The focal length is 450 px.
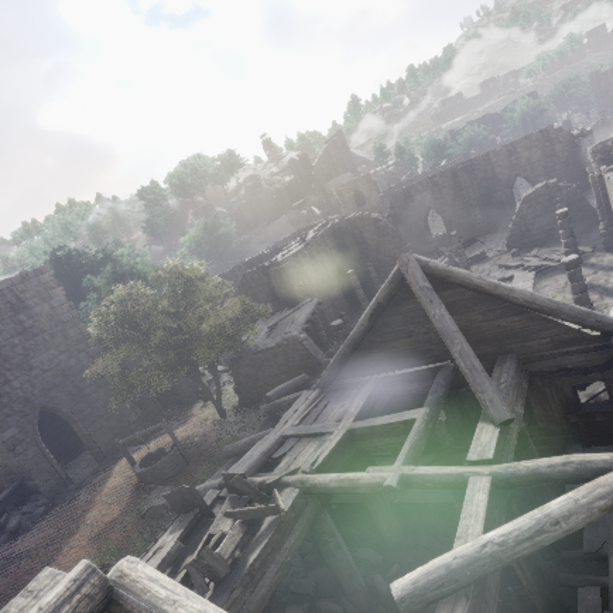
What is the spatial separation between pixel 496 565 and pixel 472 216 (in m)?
40.4

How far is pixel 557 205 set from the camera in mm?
27767

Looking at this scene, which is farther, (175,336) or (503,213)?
(503,213)

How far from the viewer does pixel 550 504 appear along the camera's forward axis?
5801mm

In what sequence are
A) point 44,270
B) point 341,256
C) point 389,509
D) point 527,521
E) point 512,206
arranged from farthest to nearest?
1. point 512,206
2. point 341,256
3. point 44,270
4. point 389,509
5. point 527,521

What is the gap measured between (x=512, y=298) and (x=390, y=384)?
4411 mm

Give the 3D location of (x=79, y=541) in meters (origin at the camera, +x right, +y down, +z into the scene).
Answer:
(-7.51, 7.91, 15.51)

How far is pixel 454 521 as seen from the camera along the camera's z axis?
1217cm

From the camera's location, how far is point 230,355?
35.4m

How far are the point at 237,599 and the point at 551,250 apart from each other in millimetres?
28044

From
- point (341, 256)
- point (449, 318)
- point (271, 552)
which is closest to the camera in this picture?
point (271, 552)

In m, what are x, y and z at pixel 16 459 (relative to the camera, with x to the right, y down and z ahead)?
(-12.39, 6.66, 20.32)

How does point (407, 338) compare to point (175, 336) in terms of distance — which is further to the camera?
point (175, 336)

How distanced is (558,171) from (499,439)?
37273 mm

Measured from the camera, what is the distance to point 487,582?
607 cm

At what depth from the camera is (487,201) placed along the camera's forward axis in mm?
41066

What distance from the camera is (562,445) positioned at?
11662mm

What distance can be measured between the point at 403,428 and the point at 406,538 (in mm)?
3926

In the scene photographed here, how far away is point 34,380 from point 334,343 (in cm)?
1667

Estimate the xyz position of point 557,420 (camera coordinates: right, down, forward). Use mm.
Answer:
(6713, 3049, 11448)

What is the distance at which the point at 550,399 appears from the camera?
1121cm

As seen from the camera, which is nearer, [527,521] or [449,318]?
[527,521]

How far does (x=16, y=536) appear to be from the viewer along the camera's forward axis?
19.0 m
